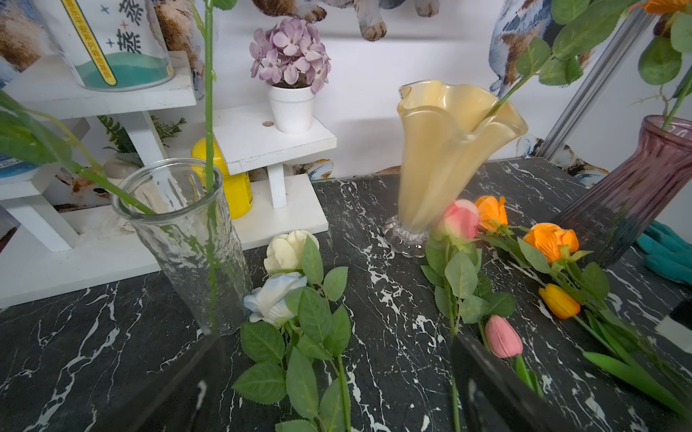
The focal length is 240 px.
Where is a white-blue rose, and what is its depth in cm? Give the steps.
Location: (265, 302)
Edges: (250, 321), (306, 277)
Size in the image = √((306 − 250)² + (321 − 277)²) = 71 px
True size ≈ 8.3 cm
Depth = focal length × true size / size in the image = 240 × 8.3 / 71 = 28.1 cm
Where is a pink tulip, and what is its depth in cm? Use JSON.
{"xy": [505, 344], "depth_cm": 28.9}
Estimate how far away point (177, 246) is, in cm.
19.5
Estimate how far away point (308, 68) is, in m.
0.277
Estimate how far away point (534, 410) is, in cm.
6.2
